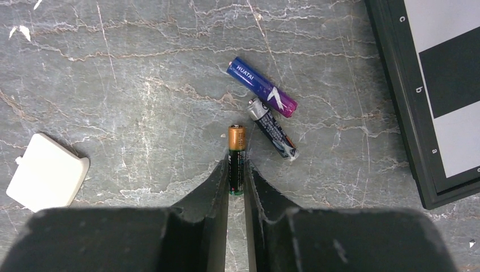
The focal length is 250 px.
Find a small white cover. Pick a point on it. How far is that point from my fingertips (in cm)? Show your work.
Where the fingertips would meet: at (236, 164), depth ≈ 15.0 cm
Small white cover: at (46, 171), depth ≈ 14.8 cm
Forward = object depth - fingertip depth = 14.8 - 15.0 = -0.2 cm
Right of the fingertips ≈ -11.5 cm
Down from the fingertips ≈ 0.5 cm
Distance = √(forward² + right² + down²) = √((-0.2)² + (-11.5)² + 0.5²) = 11.5 cm
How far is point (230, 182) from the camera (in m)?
0.15
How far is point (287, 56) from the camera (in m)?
0.14
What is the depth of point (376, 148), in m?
0.15
